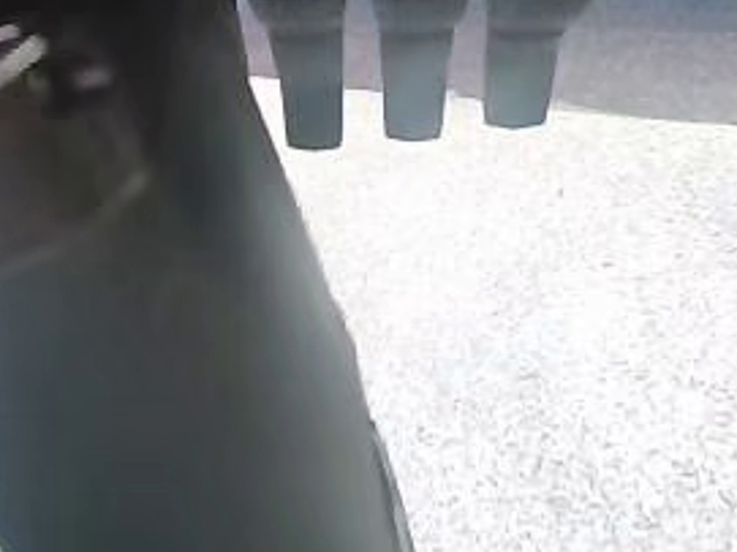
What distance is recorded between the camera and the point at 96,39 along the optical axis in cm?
4.9

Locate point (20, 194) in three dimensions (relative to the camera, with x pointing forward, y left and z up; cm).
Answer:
(4.9, 2.1, 0.5)

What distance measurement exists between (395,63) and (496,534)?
404 mm

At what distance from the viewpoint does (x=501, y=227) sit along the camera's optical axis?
0.63 meters

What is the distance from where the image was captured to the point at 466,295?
1.972ft

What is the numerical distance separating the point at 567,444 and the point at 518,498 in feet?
0.14

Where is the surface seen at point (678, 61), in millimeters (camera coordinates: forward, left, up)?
(684, -258, 181)

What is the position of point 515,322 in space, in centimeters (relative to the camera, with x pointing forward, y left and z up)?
(57.3, -9.9, -3.1)

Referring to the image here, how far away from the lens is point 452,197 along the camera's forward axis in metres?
0.67

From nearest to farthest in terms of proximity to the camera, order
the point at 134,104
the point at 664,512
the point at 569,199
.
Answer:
the point at 134,104 → the point at 664,512 → the point at 569,199

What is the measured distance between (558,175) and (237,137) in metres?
0.61

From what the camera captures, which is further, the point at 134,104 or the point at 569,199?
the point at 569,199

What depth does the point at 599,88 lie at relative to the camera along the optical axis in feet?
2.29

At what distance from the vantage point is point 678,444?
1.580 ft

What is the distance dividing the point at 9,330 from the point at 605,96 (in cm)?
69.0

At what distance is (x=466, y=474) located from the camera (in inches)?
20.18

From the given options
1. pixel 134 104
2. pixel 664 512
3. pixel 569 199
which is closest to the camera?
pixel 134 104

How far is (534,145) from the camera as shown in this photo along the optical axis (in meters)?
0.68

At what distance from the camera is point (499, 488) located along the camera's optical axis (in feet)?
1.64

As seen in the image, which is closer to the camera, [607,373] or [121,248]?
[121,248]

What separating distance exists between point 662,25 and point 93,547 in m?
0.76

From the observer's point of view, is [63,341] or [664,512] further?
[664,512]

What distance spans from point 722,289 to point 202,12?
0.53 m
